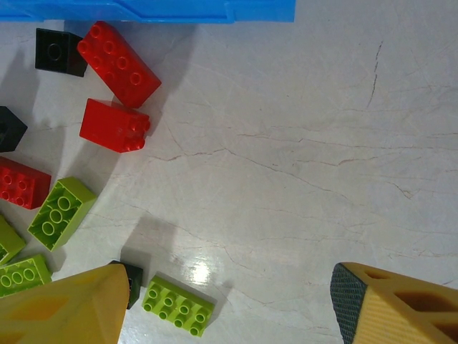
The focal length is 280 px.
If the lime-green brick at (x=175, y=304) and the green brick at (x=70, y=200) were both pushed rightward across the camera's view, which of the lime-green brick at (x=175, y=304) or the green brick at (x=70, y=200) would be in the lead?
the lime-green brick
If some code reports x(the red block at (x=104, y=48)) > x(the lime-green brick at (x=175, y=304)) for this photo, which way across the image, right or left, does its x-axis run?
left
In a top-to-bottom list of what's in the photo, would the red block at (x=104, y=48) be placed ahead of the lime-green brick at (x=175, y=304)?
yes
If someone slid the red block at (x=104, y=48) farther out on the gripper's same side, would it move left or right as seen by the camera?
left
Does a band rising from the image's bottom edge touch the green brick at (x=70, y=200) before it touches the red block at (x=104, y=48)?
yes
